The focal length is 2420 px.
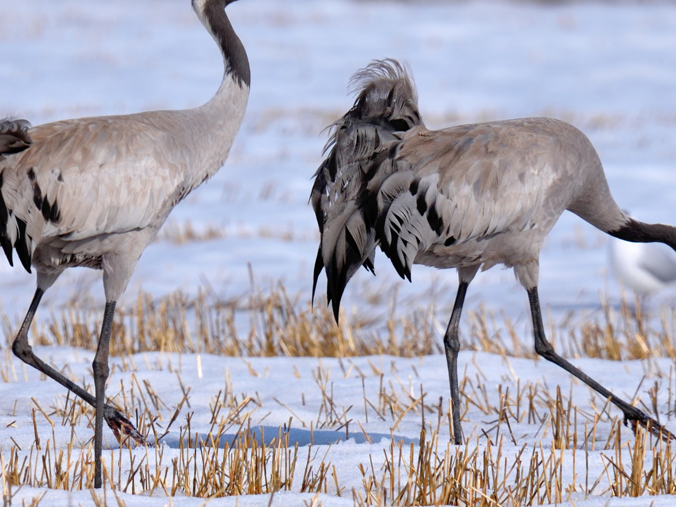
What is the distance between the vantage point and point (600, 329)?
13.5 metres

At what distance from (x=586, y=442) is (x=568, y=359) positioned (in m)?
4.30

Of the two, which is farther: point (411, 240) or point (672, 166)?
point (672, 166)

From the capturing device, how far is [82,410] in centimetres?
946

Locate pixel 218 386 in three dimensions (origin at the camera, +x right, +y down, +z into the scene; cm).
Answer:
(-53, 59, 1066)

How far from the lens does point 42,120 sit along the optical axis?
108ft

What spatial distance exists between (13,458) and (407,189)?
259 cm

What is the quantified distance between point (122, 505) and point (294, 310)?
32.7 feet

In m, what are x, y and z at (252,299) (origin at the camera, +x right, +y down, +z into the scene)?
(-0.54, 0.29, 15.14)

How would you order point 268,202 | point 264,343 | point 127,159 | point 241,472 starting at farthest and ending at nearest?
point 268,202 → point 264,343 → point 127,159 → point 241,472

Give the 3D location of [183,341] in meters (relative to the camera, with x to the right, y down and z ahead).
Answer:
(-0.80, 0.45, 12.44)

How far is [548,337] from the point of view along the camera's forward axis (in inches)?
571

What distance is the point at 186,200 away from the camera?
24783 millimetres

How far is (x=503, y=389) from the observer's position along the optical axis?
11.2 m

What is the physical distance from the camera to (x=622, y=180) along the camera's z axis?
89.4 ft

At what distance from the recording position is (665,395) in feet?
36.5

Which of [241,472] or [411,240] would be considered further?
[411,240]

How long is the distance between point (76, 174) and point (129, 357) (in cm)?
281

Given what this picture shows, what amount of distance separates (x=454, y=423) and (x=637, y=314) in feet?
20.5

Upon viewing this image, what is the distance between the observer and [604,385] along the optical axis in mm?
11261

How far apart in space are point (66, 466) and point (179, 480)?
0.60m

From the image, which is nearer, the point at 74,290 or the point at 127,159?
the point at 127,159

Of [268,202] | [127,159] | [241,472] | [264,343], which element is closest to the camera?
[241,472]
